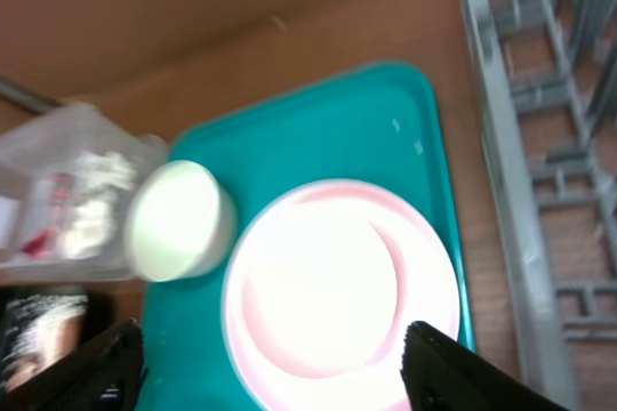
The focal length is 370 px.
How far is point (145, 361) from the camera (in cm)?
37.6
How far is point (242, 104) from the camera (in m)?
0.420
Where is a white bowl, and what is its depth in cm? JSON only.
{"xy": [179, 224], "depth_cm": 37.5}
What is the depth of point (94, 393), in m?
0.071
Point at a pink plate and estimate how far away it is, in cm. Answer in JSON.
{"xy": [362, 387], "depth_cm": 25.6}
